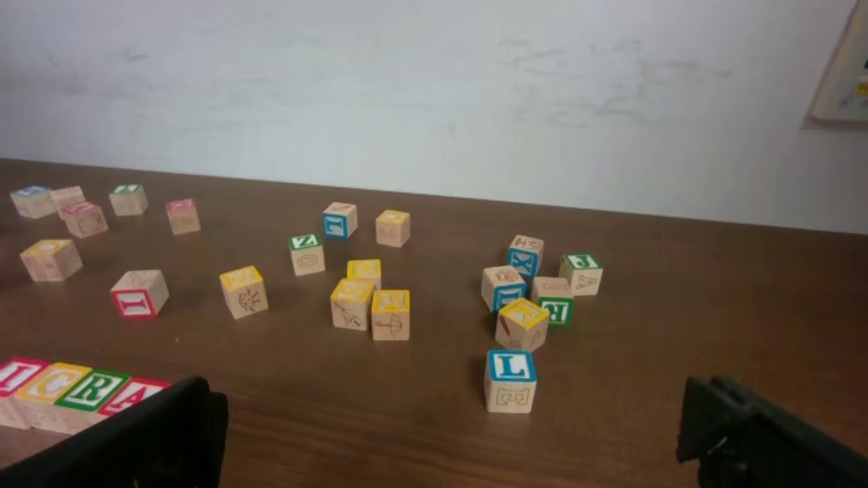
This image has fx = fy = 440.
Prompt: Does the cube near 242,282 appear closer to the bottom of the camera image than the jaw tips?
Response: No.

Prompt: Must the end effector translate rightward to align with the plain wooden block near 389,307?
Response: No.

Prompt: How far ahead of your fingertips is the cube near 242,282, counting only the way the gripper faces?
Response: Approx. 261 millimetres.

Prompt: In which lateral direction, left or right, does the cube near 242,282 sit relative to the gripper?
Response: Left.

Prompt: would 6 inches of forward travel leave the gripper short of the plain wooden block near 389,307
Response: Yes.

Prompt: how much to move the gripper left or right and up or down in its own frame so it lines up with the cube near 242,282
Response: Left 166 millimetres, down 120 millimetres.

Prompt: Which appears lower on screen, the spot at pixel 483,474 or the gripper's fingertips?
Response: The spot at pixel 483,474.

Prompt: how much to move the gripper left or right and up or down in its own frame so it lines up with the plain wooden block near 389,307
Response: Left 34 millimetres, down 126 millimetres.

